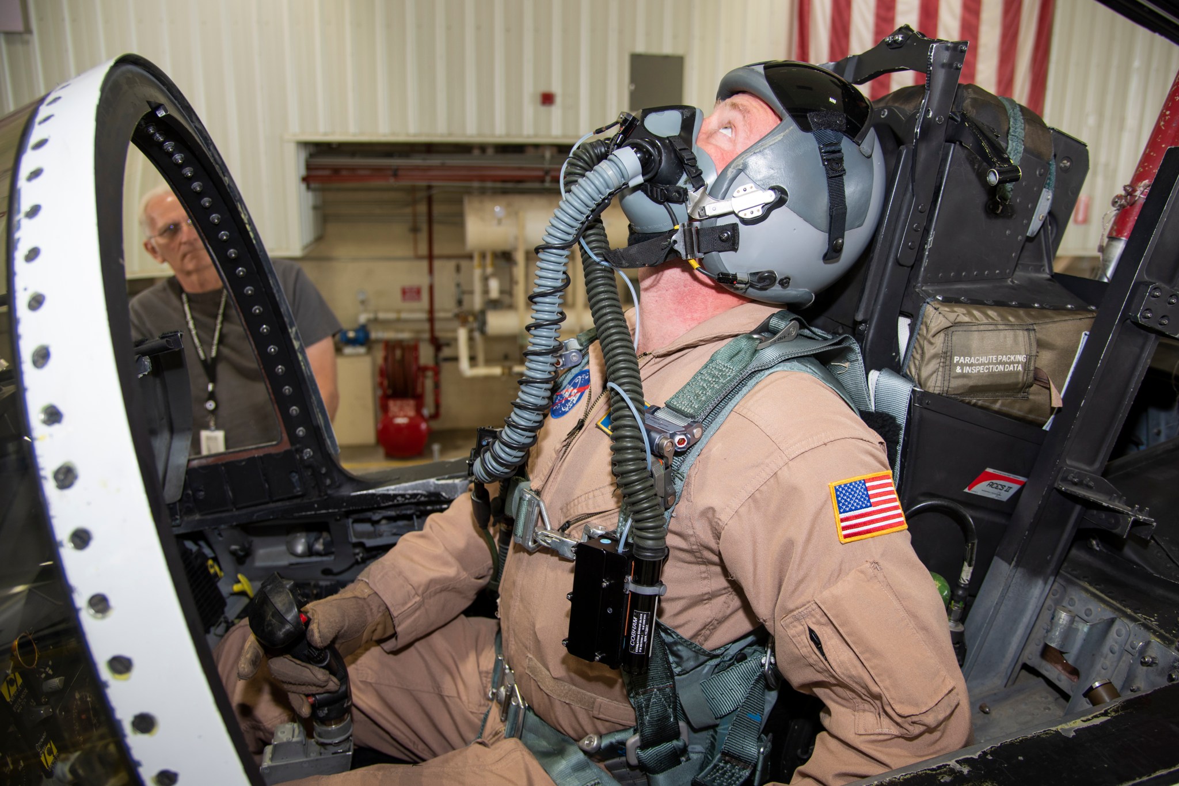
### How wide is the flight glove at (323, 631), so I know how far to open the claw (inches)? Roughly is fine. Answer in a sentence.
For the flight glove at (323, 631), the width is 4 inches.

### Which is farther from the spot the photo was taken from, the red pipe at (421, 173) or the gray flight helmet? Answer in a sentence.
Given the red pipe at (421, 173) and the gray flight helmet, the farther one from the lens is the red pipe.

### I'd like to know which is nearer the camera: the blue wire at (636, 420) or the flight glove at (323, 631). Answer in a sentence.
Checking the blue wire at (636, 420) against the flight glove at (323, 631), the one with less depth is the blue wire.

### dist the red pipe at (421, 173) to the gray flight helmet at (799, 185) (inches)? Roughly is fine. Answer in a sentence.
The red pipe at (421, 173) and the gray flight helmet at (799, 185) are 99 inches apart.

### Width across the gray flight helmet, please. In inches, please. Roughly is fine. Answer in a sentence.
The real-world width of the gray flight helmet is close to 10 inches.

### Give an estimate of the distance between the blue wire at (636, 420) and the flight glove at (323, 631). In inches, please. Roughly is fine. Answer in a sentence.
Taking depth into account, the blue wire at (636, 420) and the flight glove at (323, 631) are 19 inches apart.

